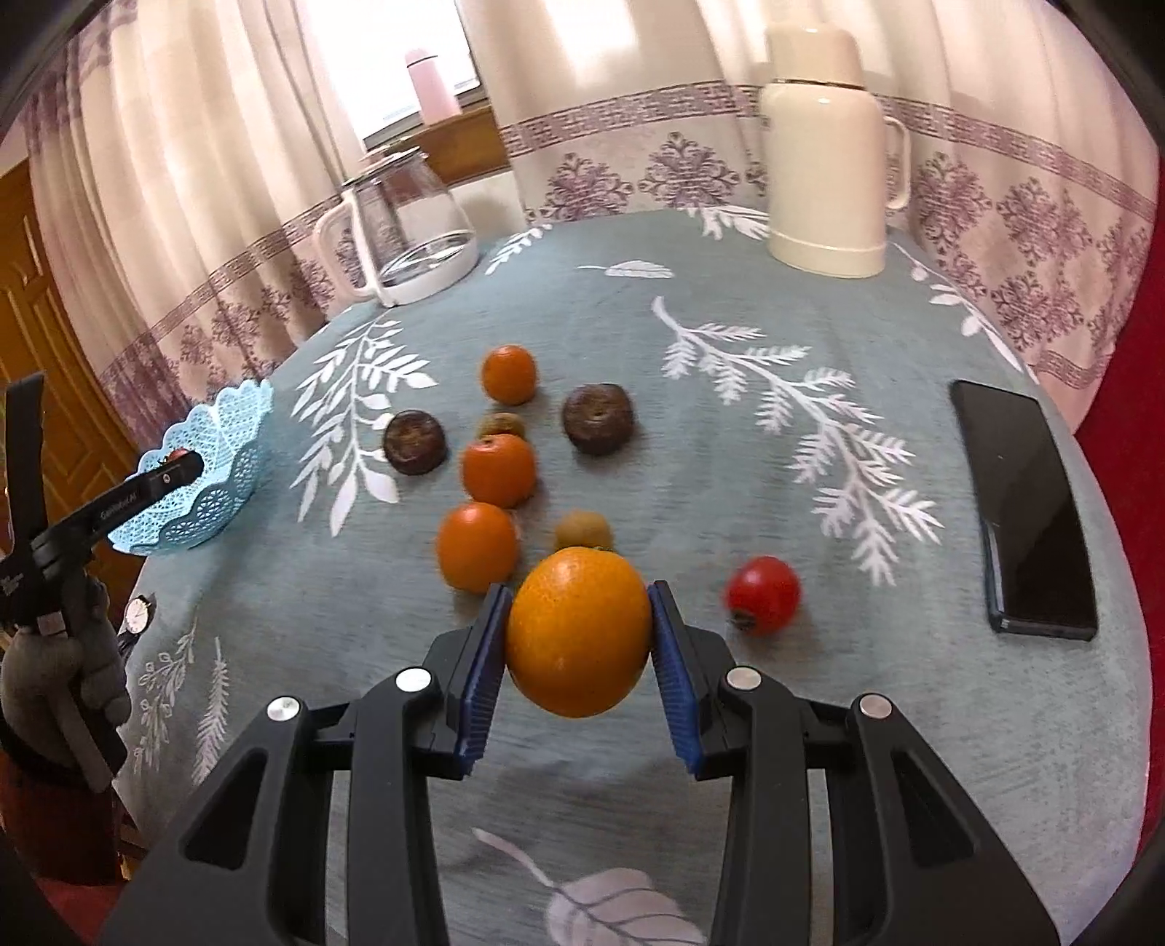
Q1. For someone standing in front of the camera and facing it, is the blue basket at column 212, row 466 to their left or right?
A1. right

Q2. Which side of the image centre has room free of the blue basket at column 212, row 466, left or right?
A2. right

